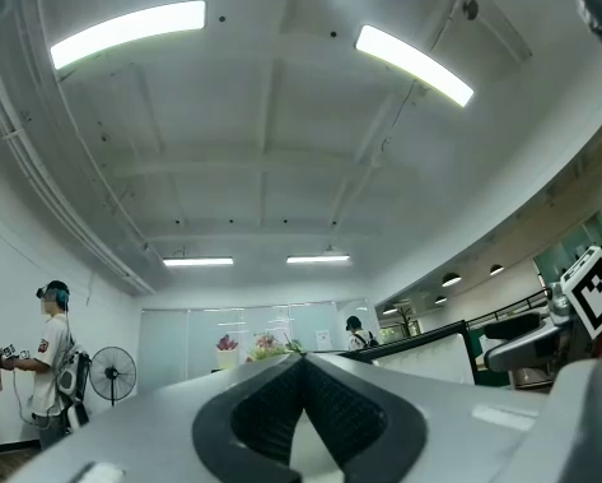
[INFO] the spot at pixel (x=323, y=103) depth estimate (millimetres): 2303
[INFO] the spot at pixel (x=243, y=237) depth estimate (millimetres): 4053
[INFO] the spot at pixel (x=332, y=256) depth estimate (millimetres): 3785
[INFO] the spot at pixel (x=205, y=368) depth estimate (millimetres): 3274
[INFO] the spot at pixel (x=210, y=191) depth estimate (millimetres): 3217
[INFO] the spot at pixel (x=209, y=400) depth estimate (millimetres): 54
